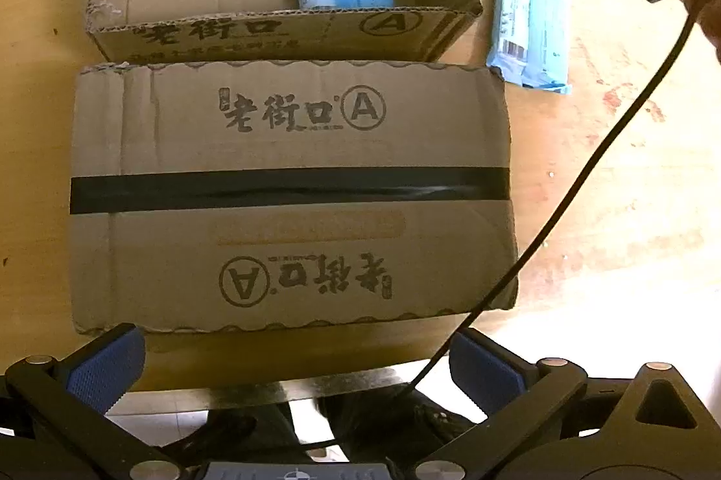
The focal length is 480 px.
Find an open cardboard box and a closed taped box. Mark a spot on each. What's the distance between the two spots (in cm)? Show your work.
Open cardboard box: pixel (286, 35), depth ≈ 26.9 cm
Closed taped box: pixel (294, 197), depth ≈ 22.8 cm
Gap across the image ≈ 9.8 cm
Depth gap = 26.9 − 22.8 = 4.1 cm
Straight-line distance = √(gap across the image² + depth gap²) = √(9.8² + 4.1²) = 10.6 cm
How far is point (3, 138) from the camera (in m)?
0.297
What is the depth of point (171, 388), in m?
0.297
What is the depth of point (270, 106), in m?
0.230
